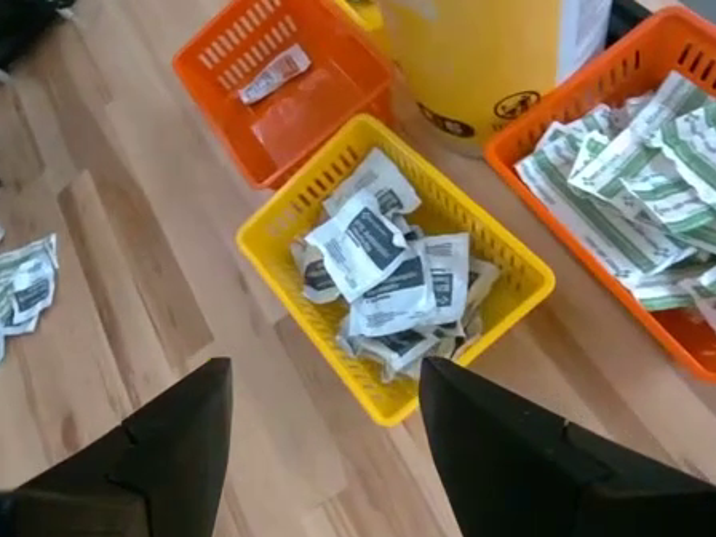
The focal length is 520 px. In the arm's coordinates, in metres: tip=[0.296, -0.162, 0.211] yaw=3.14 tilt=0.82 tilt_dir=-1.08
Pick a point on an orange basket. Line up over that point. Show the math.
Orange basket: pixel (675, 42)
Going straight down, the gripper lands at: (476, 437)
Offset right in the image ≈ 0.125 m
Offset up in the image ≈ 0.184 m
Image right, in the arm's axes = (cos(yaw), sin(yaw)) = (cos(3.14), sin(3.14)) = (-1.000, 0.002)
Image up, in the arm's axes = (-sin(yaw), cos(yaw)) = (-0.002, -1.000)
Move = offset right × image right + offset up × image up = 0.125 × (-1.000, 0.002) + 0.184 × (-0.002, -1.000) = (-0.125, -0.184) m
Target = tip + move = (0.296, -0.162) + (-0.125, -0.184) = (0.171, -0.346) m
Distance to move = √((-0.125)² + (-0.184)²) = 0.222 m
Lined up before moving (within 0.02 m)? 0.222 ≥ 0.02, so no
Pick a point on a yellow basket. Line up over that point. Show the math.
Yellow basket: pixel (446, 214)
Going straight down, the gripper lands at: (476, 437)
Offset right in the image ≈ 0.003 m
Offset up in the image ≈ 0.124 m
Image right, in the arm's axes = (cos(yaw), sin(yaw)) = (cos(3.14), sin(3.14)) = (-1.000, 0.002)
Image up, in the arm's axes = (-sin(yaw), cos(yaw)) = (-0.002, -1.000)
Move = offset right × image right + offset up × image up = 0.003 × (-1.000, 0.002) + 0.124 × (-0.002, -1.000) = (-0.003, -0.124) m
Target = tip + move = (0.296, -0.162) + (-0.003, -0.124) = (0.293, -0.286) m
Distance to move = √((-0.003)² + (-0.124)²) = 0.124 m
Lined up before moving (within 0.02 m)? 0.124 ≥ 0.02, so no
